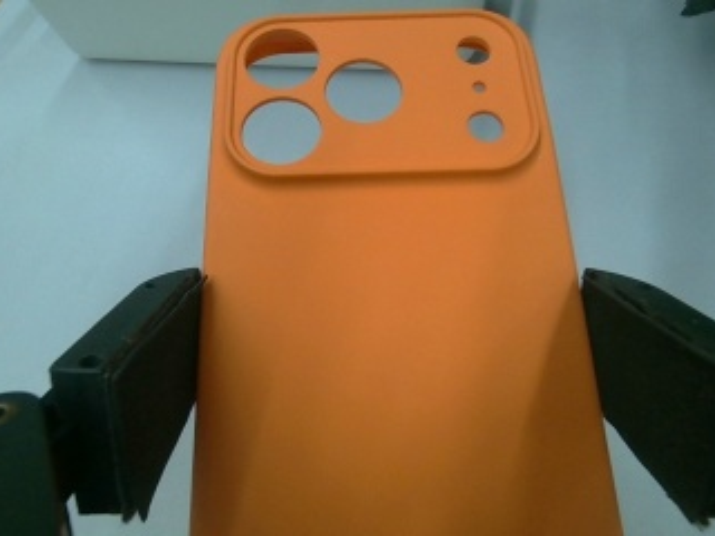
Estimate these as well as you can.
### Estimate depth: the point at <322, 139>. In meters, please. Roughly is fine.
about 0.09 m

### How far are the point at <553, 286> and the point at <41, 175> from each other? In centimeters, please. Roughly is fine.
about 29 cm

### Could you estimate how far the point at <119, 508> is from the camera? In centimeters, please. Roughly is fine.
about 6 cm

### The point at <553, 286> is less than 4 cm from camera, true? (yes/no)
no

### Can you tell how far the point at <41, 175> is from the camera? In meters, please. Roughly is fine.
about 0.28 m

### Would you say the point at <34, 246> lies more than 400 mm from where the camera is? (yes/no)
no

